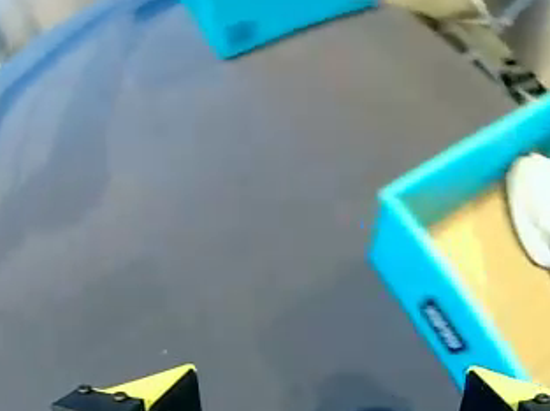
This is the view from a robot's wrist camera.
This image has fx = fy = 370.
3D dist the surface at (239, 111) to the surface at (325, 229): 223 mm
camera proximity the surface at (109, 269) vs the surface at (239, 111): the surface at (109, 269)
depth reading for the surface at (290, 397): 331 mm
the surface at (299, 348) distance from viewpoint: 353 mm
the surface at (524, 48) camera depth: 1314 mm
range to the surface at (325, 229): 411 mm
